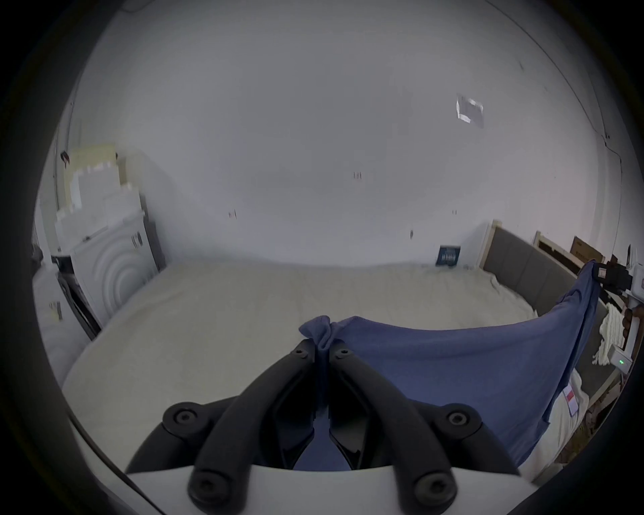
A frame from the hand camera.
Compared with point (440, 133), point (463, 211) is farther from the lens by 18.8 centimetres.
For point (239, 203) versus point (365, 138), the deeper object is point (239, 203).
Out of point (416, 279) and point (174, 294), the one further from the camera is point (416, 279).
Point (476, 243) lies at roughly 100.2 centimetres from the camera.
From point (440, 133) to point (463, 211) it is 47.4 centimetres.
